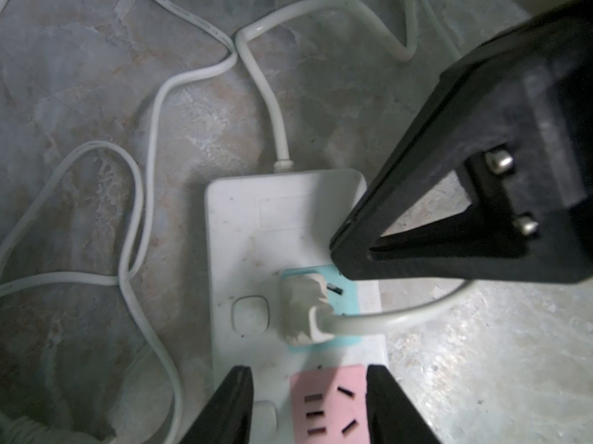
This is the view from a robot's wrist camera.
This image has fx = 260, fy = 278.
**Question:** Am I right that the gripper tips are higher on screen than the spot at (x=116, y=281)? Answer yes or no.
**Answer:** no

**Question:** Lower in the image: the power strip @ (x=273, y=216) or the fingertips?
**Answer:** the fingertips

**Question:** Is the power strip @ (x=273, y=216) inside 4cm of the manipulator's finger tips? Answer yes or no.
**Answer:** no

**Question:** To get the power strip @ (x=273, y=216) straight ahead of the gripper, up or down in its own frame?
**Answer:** up

